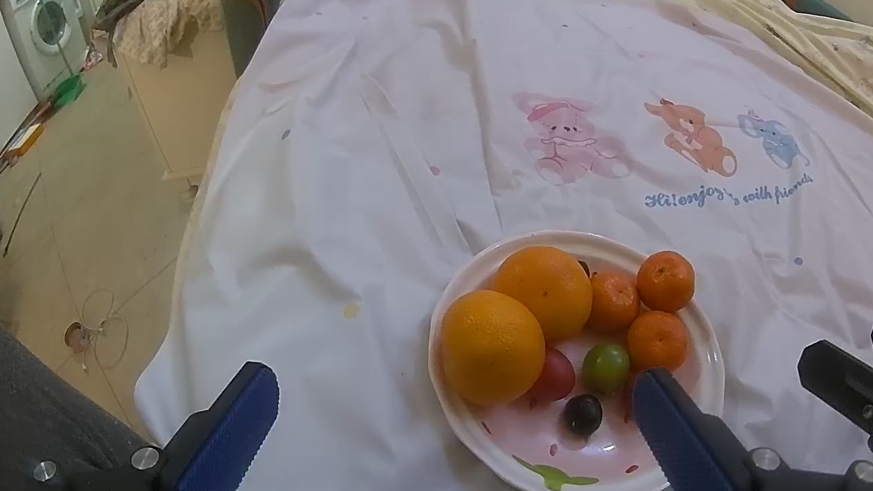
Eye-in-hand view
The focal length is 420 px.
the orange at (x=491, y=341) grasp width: 0.05 m
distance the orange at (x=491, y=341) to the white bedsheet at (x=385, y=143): 0.24 m
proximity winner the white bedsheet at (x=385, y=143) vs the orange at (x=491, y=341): the orange
